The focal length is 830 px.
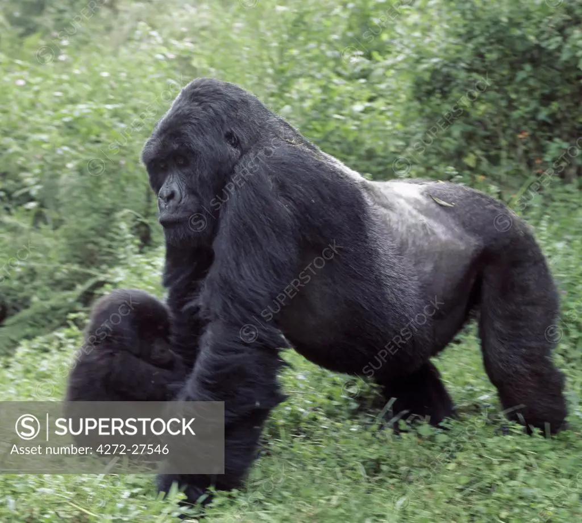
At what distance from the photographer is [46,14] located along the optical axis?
380 inches

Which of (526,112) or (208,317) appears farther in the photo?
(526,112)

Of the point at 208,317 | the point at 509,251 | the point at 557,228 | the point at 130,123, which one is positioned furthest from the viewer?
the point at 130,123

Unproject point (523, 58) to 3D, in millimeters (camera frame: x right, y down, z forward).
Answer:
(1746, -1522, 6242)

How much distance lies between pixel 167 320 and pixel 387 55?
367 cm

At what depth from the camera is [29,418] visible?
4039 millimetres

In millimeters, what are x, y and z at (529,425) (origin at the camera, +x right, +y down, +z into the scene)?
(1161, 798, 4043)

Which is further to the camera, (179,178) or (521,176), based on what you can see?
(521,176)

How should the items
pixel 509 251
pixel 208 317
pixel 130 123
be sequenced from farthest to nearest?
pixel 130 123 > pixel 509 251 > pixel 208 317

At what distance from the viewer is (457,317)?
163 inches

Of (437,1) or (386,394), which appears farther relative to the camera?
(437,1)

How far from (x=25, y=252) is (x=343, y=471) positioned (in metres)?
3.77

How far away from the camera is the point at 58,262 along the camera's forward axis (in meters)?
6.43

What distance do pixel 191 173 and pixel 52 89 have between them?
4.30m

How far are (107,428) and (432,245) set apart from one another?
5.71ft

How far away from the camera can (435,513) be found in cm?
317

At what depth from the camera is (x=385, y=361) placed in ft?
12.8

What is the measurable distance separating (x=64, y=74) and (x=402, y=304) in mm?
5042

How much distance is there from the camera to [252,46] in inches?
281

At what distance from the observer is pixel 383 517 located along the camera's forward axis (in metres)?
3.17

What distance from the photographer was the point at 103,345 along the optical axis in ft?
13.1

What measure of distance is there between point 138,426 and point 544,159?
3.83 m

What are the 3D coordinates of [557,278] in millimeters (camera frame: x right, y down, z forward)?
(1640, 105, 5125)
